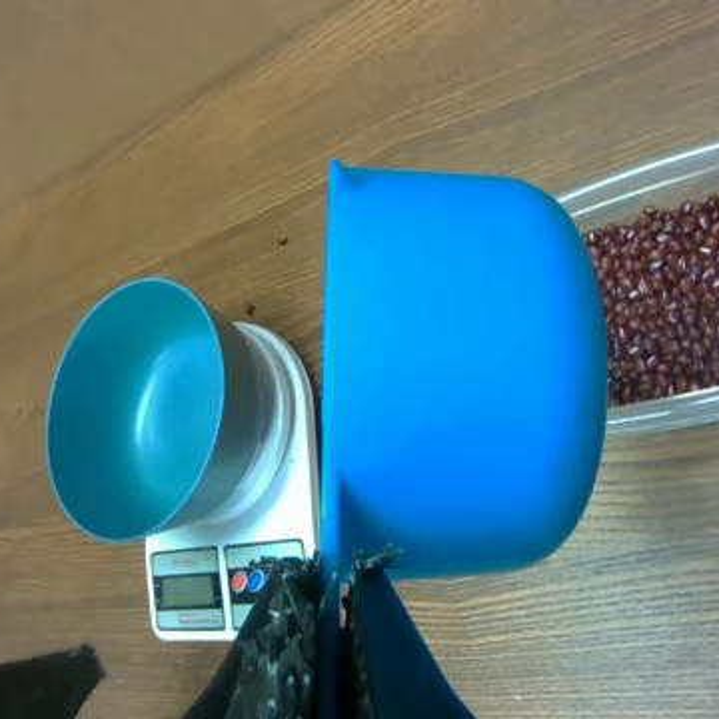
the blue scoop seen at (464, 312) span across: 4.2 centimetres
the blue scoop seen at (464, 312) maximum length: 6.5 centimetres
